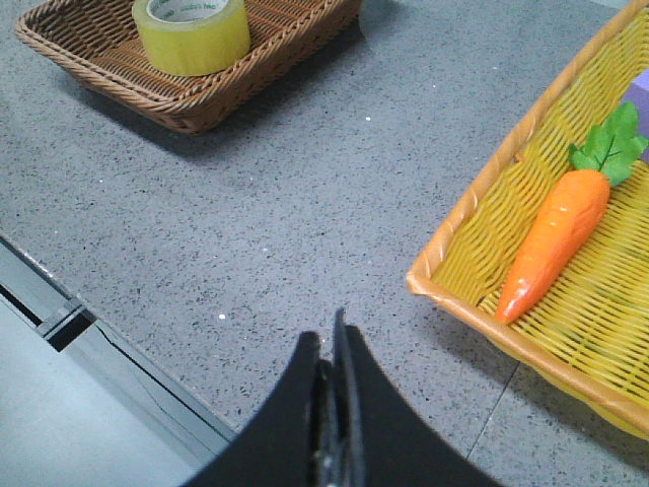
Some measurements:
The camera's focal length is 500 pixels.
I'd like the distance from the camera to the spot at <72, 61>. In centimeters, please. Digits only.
43.7
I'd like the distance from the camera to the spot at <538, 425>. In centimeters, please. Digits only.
29.4
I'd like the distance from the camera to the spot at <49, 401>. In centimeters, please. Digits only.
105.2
